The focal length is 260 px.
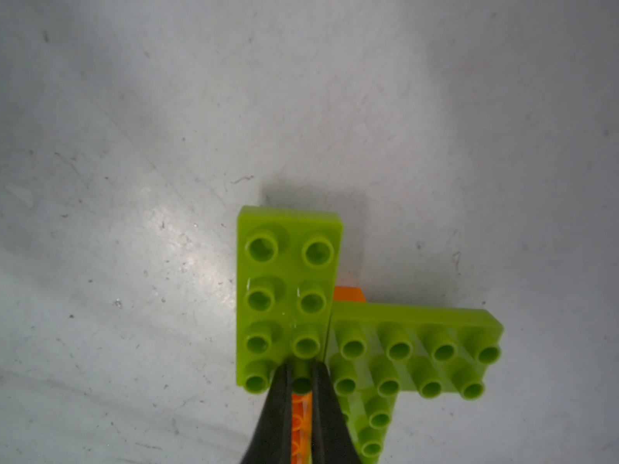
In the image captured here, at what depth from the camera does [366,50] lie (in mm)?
80

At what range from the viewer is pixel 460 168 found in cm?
9.5

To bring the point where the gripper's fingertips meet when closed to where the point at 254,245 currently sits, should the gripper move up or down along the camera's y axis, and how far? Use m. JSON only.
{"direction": "up", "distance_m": 0.047}

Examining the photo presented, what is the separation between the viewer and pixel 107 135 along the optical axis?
0.267 ft

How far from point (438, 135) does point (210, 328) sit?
0.366ft

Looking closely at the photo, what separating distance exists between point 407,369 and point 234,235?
0.080m

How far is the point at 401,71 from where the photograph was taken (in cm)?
8.3

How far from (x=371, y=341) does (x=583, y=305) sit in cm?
10.6

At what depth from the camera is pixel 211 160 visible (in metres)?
0.087

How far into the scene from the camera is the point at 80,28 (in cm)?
7.2

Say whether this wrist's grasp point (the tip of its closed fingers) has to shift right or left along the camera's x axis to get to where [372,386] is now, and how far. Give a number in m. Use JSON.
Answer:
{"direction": "right", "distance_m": 0.026}

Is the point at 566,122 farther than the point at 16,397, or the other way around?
the point at 16,397

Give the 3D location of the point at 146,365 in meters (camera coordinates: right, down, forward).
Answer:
(-0.072, 0.055, 0.113)

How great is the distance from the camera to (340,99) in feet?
0.275

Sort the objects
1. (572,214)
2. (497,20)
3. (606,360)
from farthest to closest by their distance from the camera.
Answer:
(606,360)
(572,214)
(497,20)

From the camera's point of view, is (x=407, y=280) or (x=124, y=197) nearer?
(x=124, y=197)

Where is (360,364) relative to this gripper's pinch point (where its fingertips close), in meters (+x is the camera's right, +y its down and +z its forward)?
(0.020, -0.006, 0.001)

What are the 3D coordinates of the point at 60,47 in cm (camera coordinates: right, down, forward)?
(-7.2, -5.0, 7.3)

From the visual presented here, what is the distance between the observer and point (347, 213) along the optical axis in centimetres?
9.7

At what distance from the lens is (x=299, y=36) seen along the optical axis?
7.7 centimetres

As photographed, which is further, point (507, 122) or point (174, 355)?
point (174, 355)

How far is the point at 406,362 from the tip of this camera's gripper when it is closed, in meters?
0.038

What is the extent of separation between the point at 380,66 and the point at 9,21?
4.18 inches

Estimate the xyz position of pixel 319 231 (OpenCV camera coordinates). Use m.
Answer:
(0.003, 0.000, 0.078)

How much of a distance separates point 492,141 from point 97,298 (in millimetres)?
157

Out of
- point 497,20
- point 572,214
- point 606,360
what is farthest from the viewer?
point 606,360

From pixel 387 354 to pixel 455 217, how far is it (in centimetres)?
5.4
